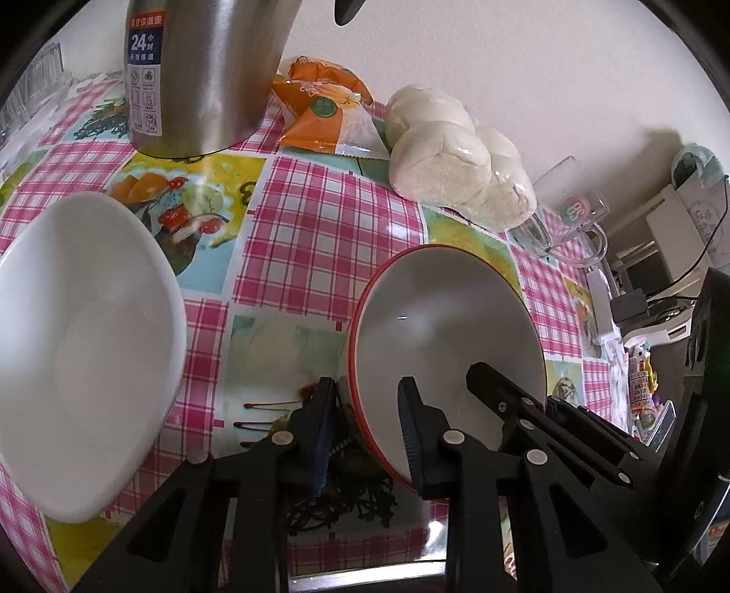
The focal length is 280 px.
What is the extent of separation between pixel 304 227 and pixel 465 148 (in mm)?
129

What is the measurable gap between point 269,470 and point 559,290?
361 mm

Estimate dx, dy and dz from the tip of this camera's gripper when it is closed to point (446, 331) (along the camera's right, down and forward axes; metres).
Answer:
(0.049, -0.024, 0.029)

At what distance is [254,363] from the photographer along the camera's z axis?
131 millimetres

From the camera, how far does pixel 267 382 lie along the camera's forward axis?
13.0 centimetres

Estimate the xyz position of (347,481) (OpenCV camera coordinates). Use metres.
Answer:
(-0.009, 0.088, 0.129)

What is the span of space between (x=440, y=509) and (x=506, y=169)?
0.851 feet

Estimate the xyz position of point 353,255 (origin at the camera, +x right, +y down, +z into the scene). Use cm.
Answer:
(-0.7, -3.7, 17.6)

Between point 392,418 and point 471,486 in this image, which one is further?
point 392,418

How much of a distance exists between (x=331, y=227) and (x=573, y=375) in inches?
11.66

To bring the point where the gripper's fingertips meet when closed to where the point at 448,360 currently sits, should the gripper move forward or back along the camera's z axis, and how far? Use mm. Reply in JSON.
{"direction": "forward", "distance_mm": 31}

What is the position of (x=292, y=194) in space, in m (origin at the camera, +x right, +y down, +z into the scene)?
(-0.049, -0.081, 0.174)

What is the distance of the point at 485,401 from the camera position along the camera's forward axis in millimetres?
140

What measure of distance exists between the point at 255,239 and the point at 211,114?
0.101 m

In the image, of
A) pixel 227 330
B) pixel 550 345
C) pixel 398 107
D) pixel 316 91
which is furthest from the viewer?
pixel 550 345

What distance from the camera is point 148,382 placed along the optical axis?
0.104 m

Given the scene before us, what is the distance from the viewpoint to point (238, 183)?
0.531 ft

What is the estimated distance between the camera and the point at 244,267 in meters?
0.145

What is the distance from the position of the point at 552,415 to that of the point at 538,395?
1.5 centimetres

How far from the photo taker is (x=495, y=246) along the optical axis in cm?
25.1

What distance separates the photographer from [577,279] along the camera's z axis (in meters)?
0.339

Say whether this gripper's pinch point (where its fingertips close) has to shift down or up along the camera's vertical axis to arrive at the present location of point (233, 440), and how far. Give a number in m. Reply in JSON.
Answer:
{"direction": "down", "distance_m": 0.026}

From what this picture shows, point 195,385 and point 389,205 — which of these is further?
point 389,205

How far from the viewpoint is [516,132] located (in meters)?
0.316

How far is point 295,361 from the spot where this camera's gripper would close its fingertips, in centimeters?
3.8

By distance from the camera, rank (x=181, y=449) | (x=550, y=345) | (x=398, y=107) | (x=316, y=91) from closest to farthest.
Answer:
1. (x=181, y=449)
2. (x=316, y=91)
3. (x=398, y=107)
4. (x=550, y=345)
